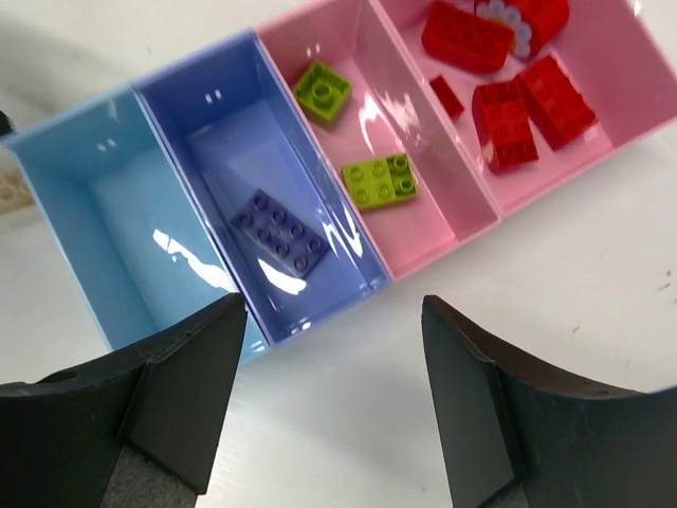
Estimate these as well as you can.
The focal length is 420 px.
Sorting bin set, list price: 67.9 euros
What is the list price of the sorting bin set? 67.9 euros
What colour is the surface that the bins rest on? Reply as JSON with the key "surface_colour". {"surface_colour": "white"}
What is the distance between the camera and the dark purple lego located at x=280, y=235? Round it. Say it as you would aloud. Eleven inches.
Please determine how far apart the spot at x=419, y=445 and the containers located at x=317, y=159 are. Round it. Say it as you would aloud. Eight inches.
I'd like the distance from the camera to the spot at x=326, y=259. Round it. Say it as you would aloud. Twelve inches.
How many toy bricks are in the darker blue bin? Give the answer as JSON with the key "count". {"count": 1}
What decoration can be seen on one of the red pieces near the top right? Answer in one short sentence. It has a pale flower shape on it.
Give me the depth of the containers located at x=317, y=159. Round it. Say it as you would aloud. Nine inches.
